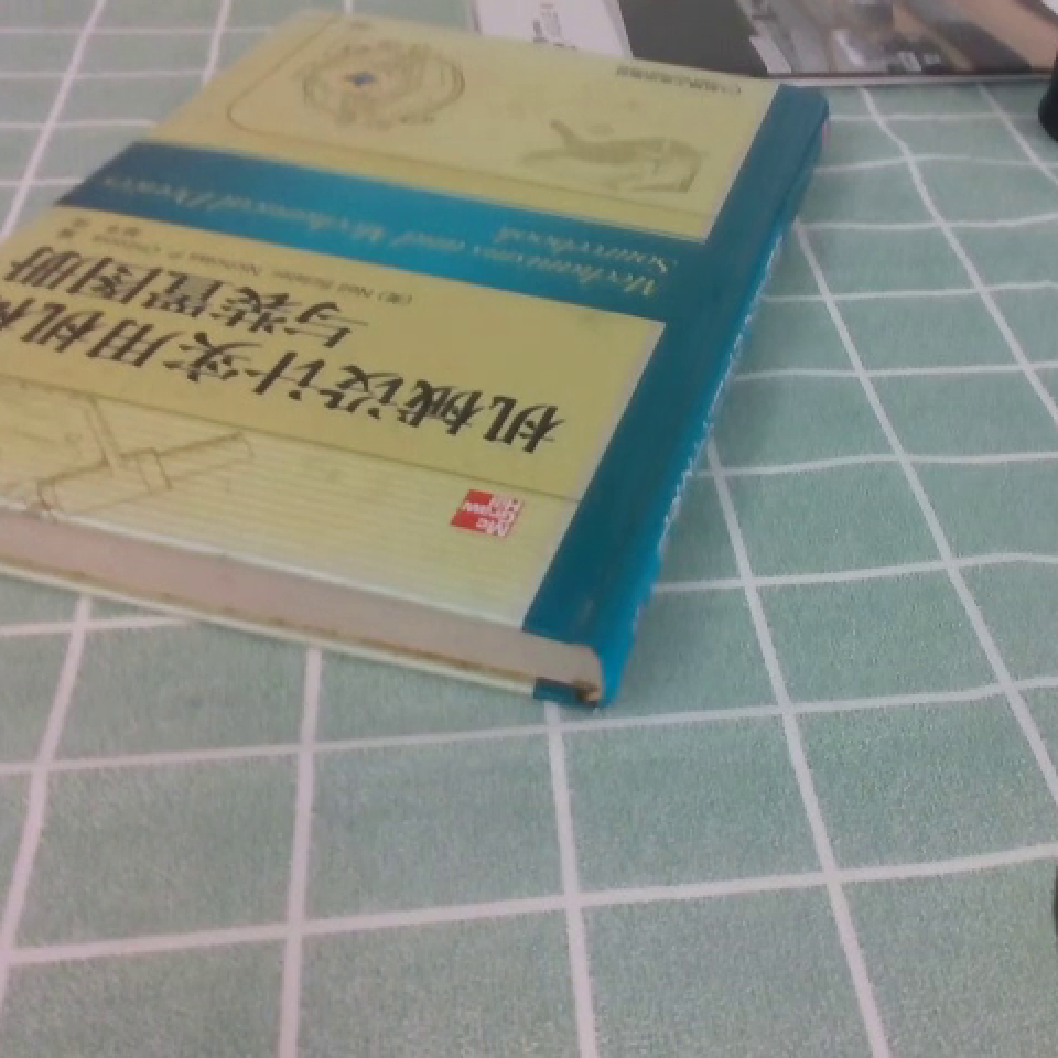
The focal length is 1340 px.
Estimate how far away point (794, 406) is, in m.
0.38
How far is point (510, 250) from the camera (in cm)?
38.8
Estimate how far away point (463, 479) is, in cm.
30.9
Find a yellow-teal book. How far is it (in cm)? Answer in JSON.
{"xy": [355, 369], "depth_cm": 33.9}
